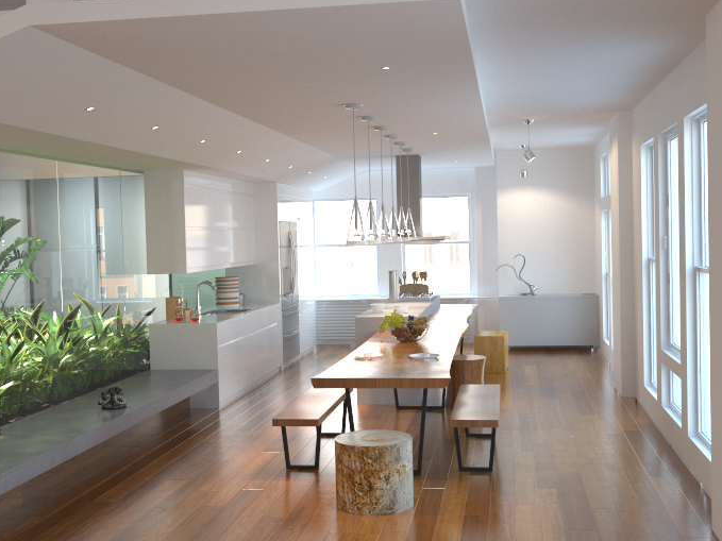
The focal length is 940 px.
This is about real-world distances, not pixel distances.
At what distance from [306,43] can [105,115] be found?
5.94 feet

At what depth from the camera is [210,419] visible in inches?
331

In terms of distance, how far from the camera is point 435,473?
6.32 m

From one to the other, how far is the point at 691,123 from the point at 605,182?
5.68 metres

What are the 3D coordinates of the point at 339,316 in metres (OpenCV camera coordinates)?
(-0.31, 0.67, 13.92)

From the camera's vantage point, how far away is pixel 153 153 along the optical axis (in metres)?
7.25

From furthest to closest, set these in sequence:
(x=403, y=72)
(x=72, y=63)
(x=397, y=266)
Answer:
1. (x=397, y=266)
2. (x=403, y=72)
3. (x=72, y=63)

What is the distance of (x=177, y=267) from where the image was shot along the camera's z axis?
8948 millimetres

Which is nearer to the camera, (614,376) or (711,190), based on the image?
(711,190)

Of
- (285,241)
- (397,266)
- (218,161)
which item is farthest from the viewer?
(397,266)

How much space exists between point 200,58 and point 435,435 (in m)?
3.88

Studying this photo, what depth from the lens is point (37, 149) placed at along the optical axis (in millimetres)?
6607

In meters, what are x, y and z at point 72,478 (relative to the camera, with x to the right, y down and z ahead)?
(-1.96, 1.42, 6.43)

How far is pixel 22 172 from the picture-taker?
22.1ft

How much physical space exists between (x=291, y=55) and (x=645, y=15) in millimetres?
1837

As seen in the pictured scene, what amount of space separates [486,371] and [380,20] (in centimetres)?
713

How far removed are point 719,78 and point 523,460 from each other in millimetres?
3077

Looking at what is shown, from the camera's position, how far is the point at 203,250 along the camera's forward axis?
944 cm

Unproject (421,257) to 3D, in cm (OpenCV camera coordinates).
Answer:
(89, -19, 1380)

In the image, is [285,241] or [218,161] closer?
[218,161]

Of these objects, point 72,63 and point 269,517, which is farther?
point 269,517

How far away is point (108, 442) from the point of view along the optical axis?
7.17 meters

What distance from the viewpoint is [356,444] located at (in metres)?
5.44
